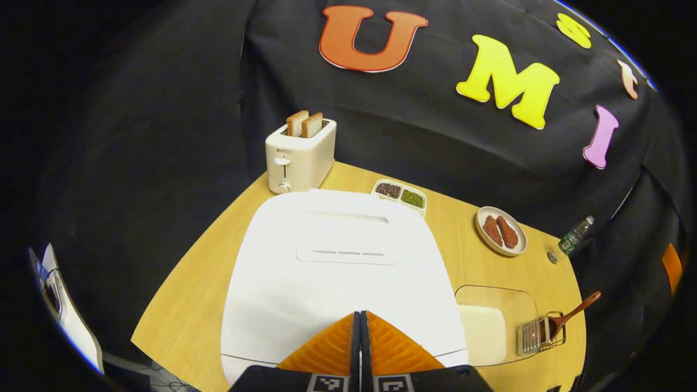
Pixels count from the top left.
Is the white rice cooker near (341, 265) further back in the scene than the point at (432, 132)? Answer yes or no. No
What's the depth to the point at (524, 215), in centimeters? 66.7 centimeters
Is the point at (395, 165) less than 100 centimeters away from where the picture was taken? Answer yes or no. Yes
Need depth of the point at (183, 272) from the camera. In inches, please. 12.1 inches
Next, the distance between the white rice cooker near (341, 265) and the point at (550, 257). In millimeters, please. 686 millimeters
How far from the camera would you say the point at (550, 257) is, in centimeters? 45.3 centimeters
